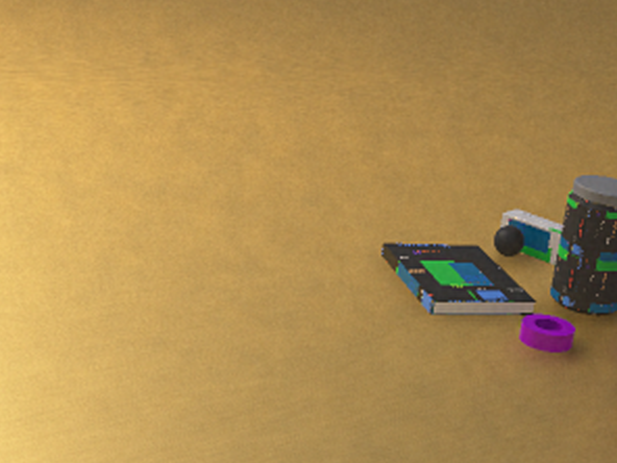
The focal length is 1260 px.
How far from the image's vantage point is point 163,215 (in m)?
1.597

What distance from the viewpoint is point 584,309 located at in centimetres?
143.1

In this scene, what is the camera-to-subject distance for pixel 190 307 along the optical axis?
1.334m

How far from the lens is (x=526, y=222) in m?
1.610

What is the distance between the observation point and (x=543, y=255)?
160.1 cm

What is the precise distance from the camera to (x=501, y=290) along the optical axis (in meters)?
1.434

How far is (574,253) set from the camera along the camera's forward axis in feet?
4.668

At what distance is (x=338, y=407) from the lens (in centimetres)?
115.2

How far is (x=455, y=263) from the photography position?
150.5 centimetres
